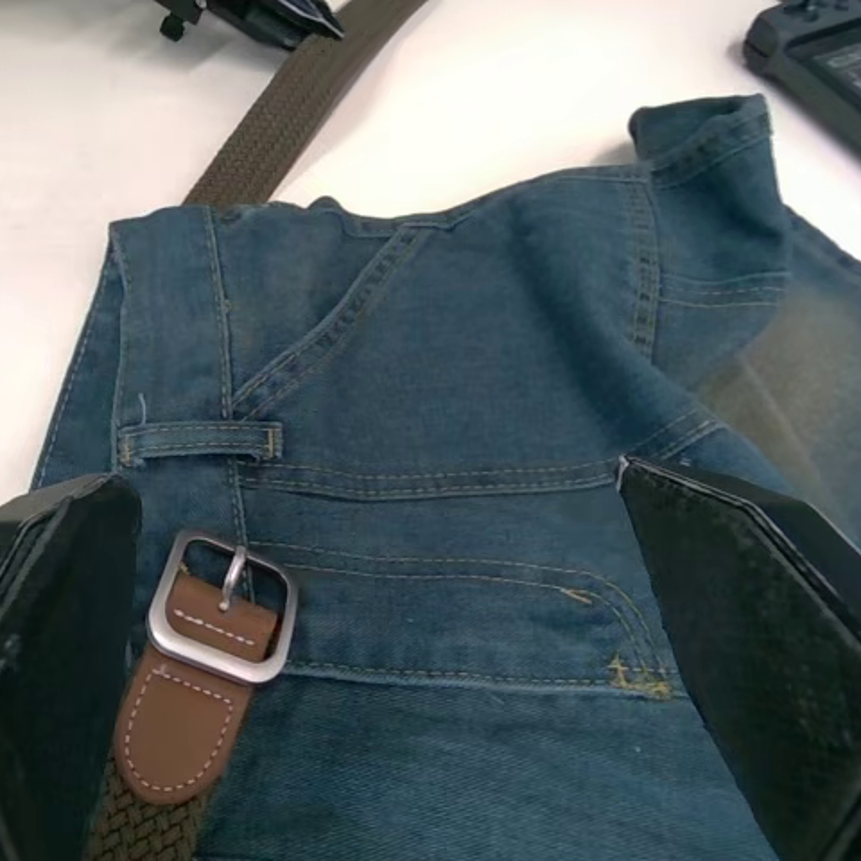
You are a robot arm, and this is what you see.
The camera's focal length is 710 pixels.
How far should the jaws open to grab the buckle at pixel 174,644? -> 3.9 centimeters
